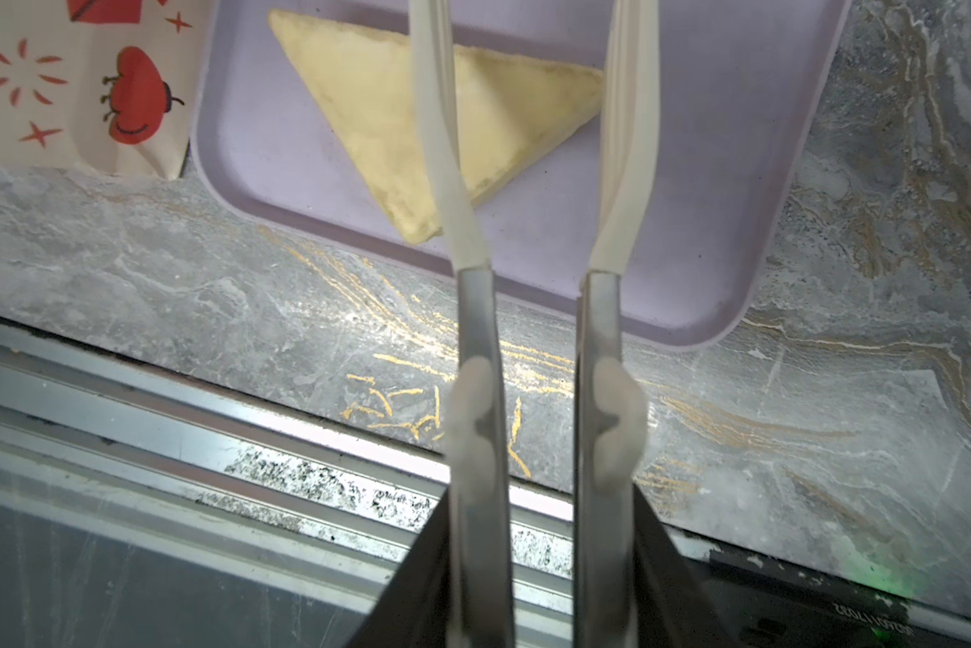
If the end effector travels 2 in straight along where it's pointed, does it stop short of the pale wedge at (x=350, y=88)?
Yep
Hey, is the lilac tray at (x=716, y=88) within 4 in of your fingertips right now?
Nope
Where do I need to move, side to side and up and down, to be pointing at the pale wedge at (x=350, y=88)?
3.1 in to the left, then 2.8 in up
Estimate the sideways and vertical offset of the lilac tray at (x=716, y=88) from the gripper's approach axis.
3.0 in to the right, then 2.6 in up
